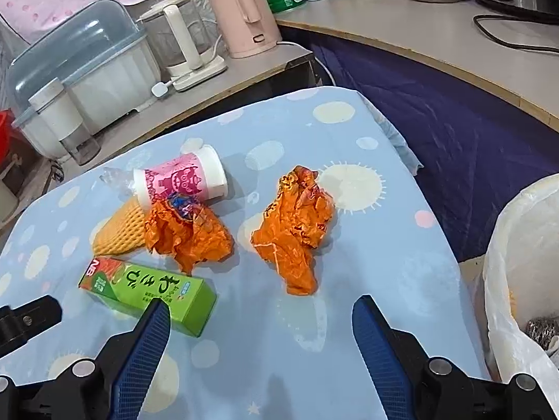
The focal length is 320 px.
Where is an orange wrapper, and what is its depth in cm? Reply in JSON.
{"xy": [295, 221], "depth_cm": 23.8}
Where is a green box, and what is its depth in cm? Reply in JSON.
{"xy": [125, 287], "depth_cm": 26.3}
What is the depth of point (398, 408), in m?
0.069
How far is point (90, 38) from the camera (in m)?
0.591
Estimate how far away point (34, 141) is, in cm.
63.4
